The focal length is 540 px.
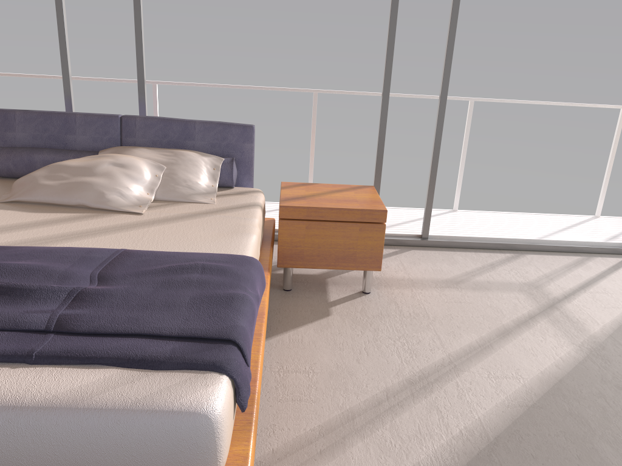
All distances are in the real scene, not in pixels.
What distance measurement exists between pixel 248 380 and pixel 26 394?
23.6 inches

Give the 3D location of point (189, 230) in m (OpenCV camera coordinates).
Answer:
(-0.59, -0.01, 2.60)

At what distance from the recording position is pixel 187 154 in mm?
3228

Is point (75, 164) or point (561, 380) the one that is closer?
point (561, 380)

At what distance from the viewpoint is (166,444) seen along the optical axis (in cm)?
138

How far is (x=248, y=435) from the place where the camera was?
165 centimetres

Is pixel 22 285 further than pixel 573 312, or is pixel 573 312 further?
pixel 573 312

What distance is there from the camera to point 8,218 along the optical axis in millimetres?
2626

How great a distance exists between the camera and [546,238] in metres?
4.31

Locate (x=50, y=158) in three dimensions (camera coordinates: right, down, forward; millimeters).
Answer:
(-1560, -450, 3228)

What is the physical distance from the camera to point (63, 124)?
337 centimetres

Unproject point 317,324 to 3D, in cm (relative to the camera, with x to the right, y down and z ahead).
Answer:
(3, 50, 295)

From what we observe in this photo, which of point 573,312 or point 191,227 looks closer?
point 191,227

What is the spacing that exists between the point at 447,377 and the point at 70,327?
5.56 feet

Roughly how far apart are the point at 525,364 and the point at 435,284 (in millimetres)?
953

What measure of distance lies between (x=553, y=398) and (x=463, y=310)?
84 cm

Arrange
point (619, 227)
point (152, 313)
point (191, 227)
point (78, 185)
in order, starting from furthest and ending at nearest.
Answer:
1. point (619, 227)
2. point (78, 185)
3. point (191, 227)
4. point (152, 313)

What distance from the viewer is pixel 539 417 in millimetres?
2296

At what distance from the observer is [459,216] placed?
15.6 ft

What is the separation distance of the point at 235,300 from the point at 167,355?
1.24ft

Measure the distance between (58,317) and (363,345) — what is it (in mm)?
1555

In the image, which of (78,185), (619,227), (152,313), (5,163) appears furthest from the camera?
(619,227)

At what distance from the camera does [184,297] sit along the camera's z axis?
1856 millimetres
